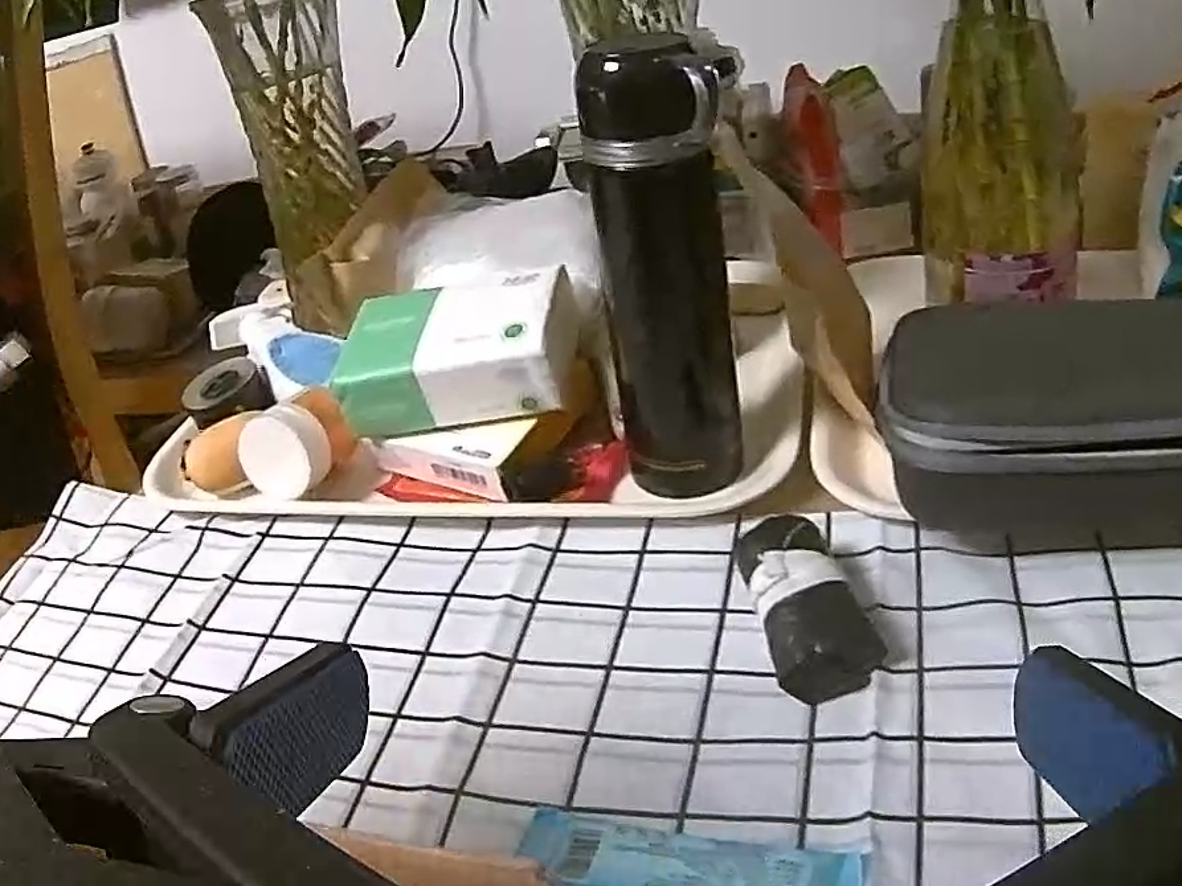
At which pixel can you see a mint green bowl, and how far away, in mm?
mint green bowl not visible
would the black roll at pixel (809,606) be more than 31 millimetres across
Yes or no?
yes
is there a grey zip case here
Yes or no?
yes
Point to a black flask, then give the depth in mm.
(655,277), 479 millimetres
